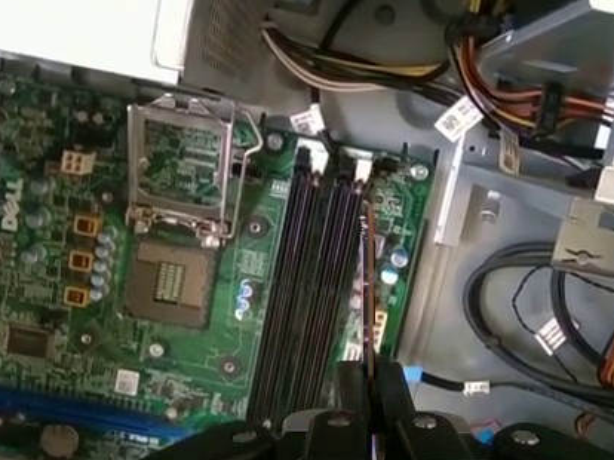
the spot at pixel x=453, y=442 vs the spot at pixel x=510, y=270 nearer camera: the spot at pixel x=453, y=442
Euclidean the motherboard @ x=31, y=304–the spot at pixel x=453, y=442: 25.8cm
depth to the motherboard @ x=31, y=304: 30.4cm
the spot at pixel x=51, y=245 distance from viewpoint: 29.8cm
depth at the spot at pixel x=39, y=137: 28.8cm
range to the spot at pixel x=24, y=457: 31.5cm
the spot at pixel x=347, y=278 depth (from camera): 28.9cm
camera depth of the spot at pixel x=410, y=198: 28.7cm
